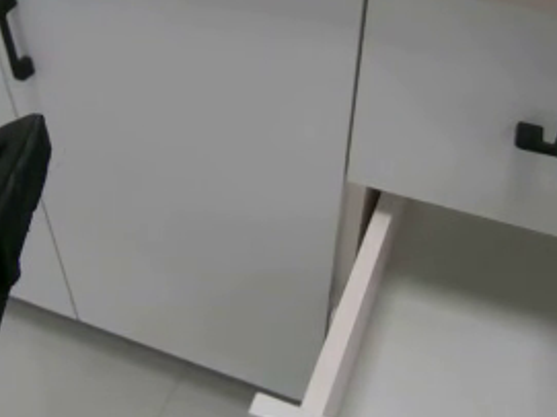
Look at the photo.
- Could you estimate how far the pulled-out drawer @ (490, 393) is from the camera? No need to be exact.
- approximately 695 millimetres
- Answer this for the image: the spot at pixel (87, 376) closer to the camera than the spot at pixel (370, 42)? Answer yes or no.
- no
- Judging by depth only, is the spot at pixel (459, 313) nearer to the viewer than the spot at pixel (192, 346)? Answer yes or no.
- yes
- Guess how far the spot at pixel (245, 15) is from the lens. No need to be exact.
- approximately 559 millimetres
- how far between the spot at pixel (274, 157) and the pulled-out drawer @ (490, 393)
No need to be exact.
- approximately 326 millimetres
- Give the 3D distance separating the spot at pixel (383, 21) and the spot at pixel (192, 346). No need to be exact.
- approximately 571 millimetres
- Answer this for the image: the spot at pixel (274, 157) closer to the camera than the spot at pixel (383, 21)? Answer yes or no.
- no
